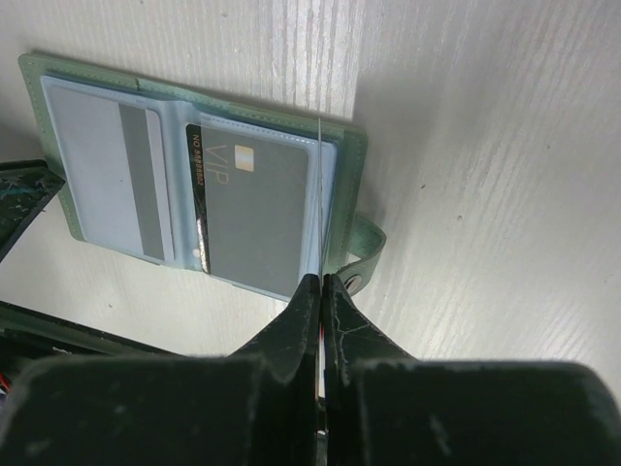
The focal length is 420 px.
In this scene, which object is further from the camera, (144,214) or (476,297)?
(144,214)

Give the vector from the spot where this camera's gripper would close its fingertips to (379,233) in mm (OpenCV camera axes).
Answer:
(28, -17, 41)

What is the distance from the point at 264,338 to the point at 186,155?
0.127 m

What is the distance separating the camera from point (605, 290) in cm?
17.6

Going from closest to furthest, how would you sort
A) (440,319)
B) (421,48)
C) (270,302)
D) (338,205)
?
(421,48) < (338,205) < (440,319) < (270,302)

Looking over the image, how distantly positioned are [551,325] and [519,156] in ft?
0.298

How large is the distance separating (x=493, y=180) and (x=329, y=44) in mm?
81

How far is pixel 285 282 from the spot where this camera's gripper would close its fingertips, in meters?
0.068

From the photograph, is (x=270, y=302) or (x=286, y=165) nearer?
(x=286, y=165)

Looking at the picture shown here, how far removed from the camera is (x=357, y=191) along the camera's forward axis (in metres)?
0.183

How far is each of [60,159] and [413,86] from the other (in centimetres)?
17.9

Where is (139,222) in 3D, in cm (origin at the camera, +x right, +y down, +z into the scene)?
(-9.1, -0.5, 22.5)

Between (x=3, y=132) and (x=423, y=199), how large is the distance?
0.218m

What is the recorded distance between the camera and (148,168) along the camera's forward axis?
202mm

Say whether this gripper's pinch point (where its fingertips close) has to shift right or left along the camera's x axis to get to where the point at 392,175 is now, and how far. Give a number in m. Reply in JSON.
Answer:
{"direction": "right", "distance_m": 0.030}

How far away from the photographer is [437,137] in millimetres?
159

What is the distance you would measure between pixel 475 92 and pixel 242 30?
8.9 centimetres

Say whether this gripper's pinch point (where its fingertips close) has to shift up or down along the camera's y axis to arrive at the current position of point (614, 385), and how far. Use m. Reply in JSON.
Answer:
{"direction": "down", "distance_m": 0.060}

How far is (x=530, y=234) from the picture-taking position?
0.171 metres

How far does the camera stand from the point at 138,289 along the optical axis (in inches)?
10.71

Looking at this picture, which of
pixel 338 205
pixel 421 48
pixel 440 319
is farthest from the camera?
pixel 440 319

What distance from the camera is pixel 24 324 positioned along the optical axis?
0.332 m

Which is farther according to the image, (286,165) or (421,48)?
(286,165)

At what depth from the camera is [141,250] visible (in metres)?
0.237

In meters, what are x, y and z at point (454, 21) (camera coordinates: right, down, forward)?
(0.047, -0.069, 0.135)

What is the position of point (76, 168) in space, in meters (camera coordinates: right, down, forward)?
(-0.118, -0.033, 0.216)

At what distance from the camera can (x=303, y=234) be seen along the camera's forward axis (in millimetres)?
194
